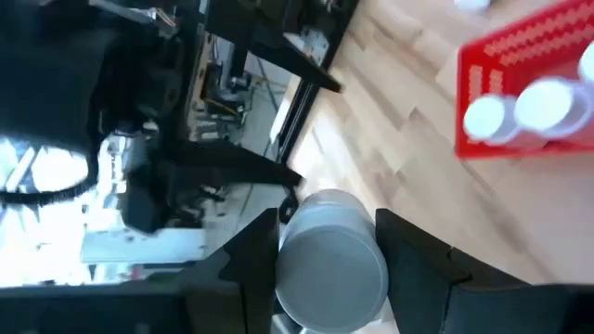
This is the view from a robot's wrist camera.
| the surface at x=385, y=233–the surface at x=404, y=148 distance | 35.8 centimetres |
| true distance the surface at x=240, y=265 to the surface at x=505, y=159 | 32.0 centimetres |
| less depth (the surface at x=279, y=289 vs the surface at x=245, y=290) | the surface at x=245, y=290 |
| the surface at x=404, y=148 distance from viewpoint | 42.7 centimetres |
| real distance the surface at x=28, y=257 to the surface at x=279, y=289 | 472.0 centimetres |
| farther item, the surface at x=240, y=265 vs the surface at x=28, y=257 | the surface at x=28, y=257 |
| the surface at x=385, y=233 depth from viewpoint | 9.4 centimetres |
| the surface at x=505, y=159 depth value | 29.8 centimetres |
